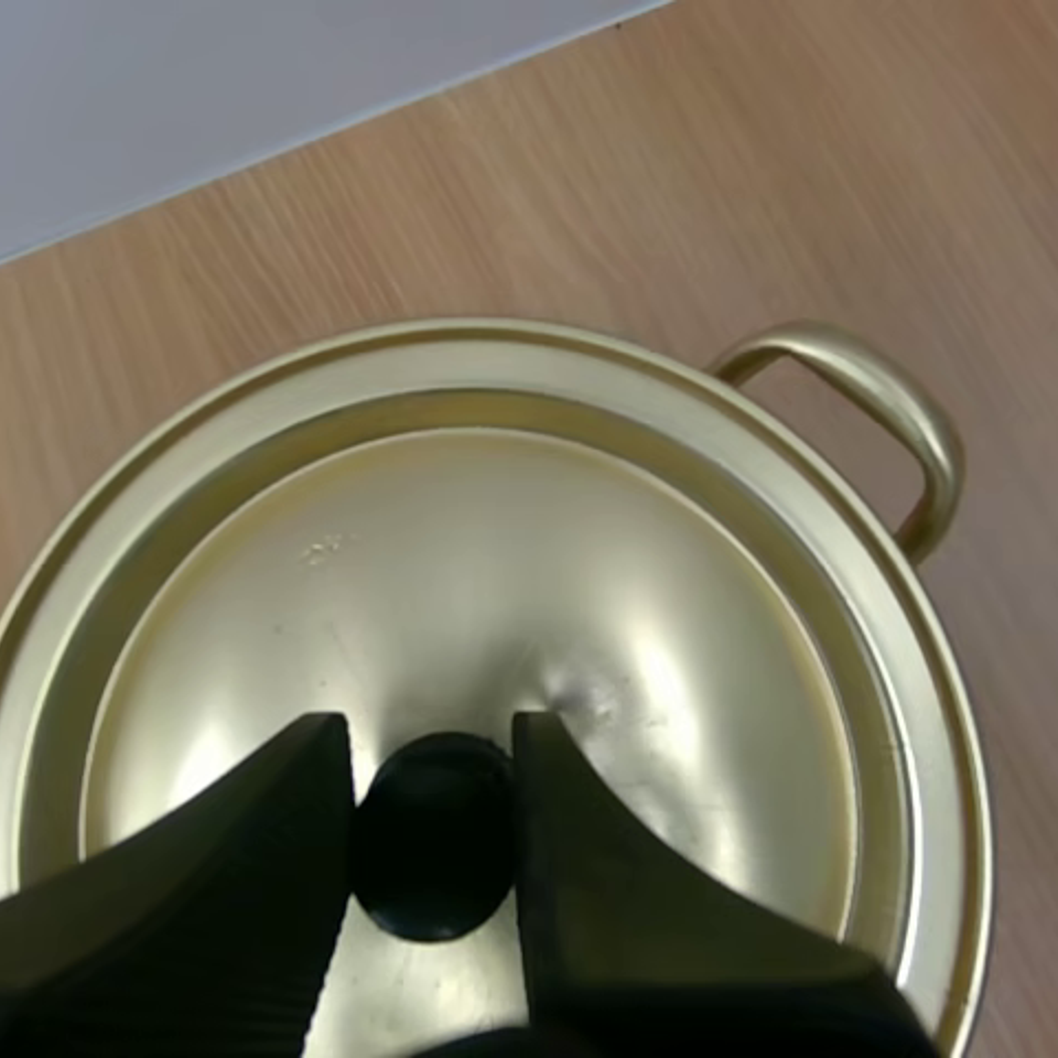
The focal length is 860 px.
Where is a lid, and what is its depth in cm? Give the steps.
Pixel: (417, 530)
Endpoints: (21, 589), (971, 717)
Apparent span = √((971 - 21)² + (717 - 589)²) = 959 px
True span ≈ 16.0 cm
Distance from the camera = focal length × true span / apparent span = 860 × 16.0 / 959 = 14.3 cm
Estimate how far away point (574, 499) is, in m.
0.151
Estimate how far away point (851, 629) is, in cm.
13.9
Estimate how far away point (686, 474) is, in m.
0.148
